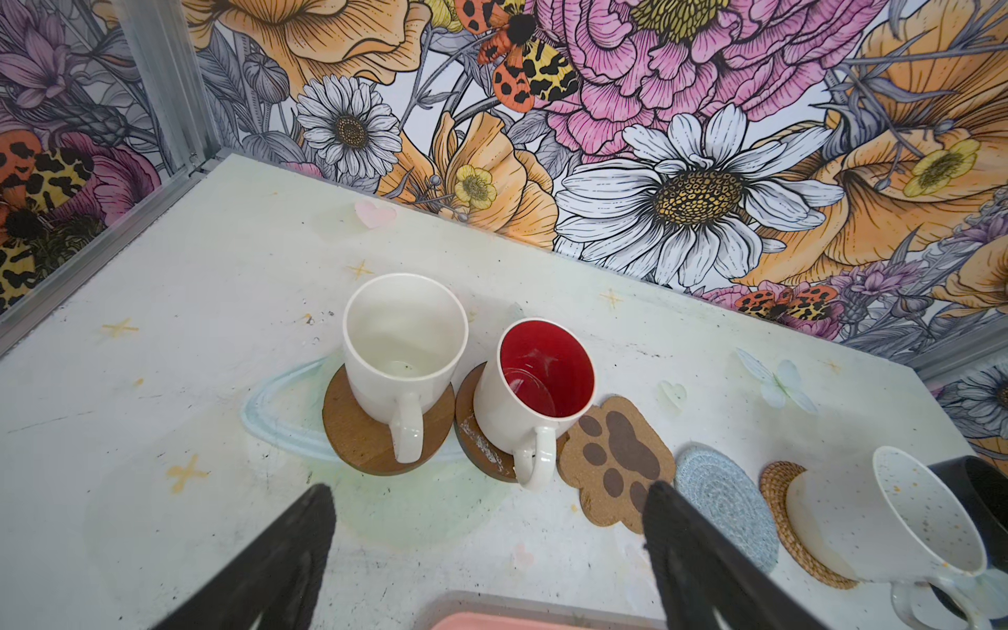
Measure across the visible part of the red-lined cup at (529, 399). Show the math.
Physical size ≈ 10.8 cm
Edge pixels: (503, 449), (568, 330)
Size in the image = √((568 − 503)² + (449 − 330)²) = 136 px
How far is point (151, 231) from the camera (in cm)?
35.0
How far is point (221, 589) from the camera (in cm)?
6.3
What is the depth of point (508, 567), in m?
0.268
